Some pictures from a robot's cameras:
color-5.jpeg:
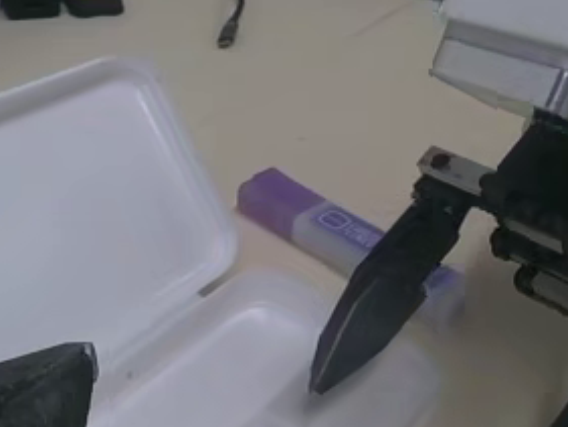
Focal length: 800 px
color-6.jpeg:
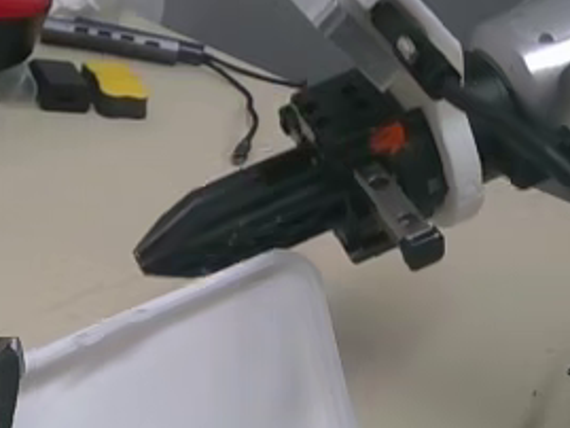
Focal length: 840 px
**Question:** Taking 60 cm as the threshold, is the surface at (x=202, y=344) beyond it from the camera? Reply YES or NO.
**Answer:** NO

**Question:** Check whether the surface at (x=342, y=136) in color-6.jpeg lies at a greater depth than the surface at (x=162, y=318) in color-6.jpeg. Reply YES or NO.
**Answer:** YES

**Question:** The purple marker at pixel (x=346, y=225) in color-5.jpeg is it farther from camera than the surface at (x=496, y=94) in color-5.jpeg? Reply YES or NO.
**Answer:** YES

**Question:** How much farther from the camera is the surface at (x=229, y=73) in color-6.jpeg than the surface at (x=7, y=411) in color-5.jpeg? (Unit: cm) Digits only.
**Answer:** 72

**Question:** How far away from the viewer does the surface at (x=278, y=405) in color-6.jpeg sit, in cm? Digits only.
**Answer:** 29

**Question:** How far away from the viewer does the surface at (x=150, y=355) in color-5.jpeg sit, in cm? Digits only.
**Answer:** 28

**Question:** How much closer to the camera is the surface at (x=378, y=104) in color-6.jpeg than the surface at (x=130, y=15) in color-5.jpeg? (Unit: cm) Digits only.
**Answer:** 30

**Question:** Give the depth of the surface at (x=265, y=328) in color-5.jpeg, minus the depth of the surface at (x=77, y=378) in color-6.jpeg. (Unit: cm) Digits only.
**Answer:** 10

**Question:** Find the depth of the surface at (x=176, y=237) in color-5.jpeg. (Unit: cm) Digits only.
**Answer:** 31

